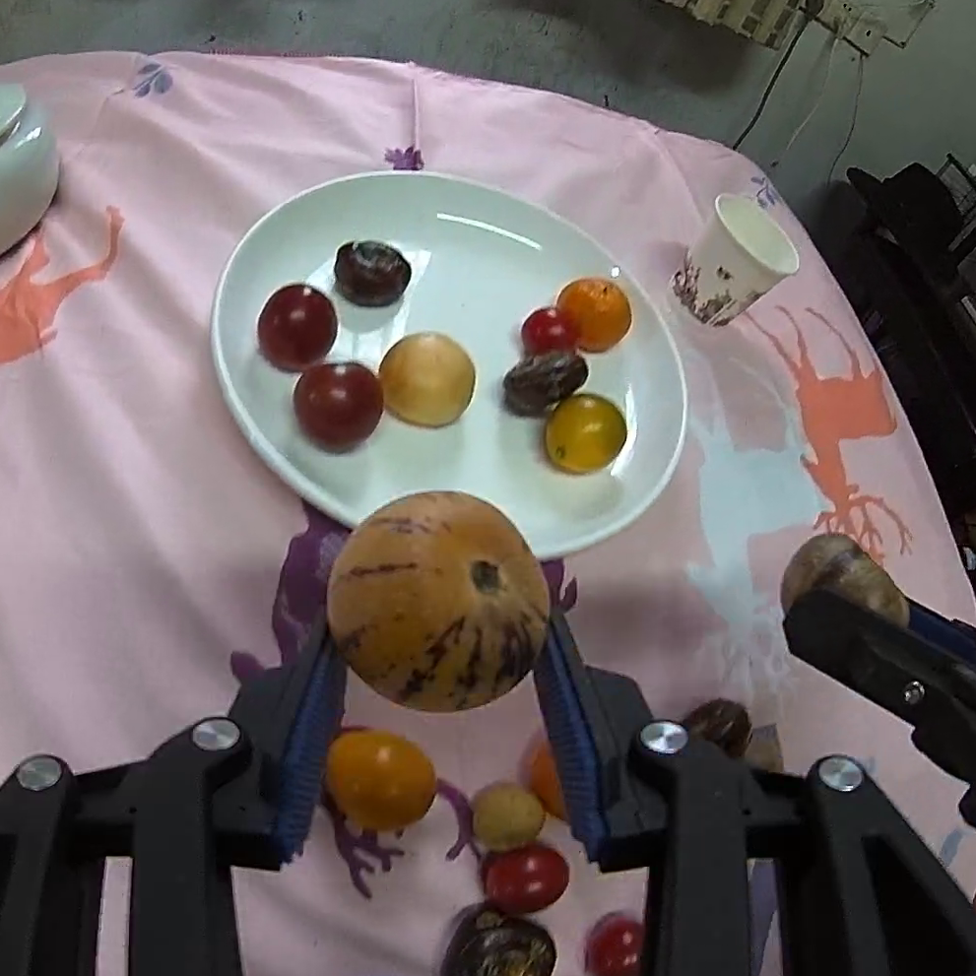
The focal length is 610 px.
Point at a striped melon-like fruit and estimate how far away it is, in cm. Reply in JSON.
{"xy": [438, 602], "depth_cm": 9.7}
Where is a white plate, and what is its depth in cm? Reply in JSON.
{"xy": [635, 493], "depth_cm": 28.5}
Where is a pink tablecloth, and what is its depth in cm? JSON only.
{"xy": [44, 533], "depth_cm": 22.6}
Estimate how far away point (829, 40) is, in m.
0.76
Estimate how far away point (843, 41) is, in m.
0.75
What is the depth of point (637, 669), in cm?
27.2
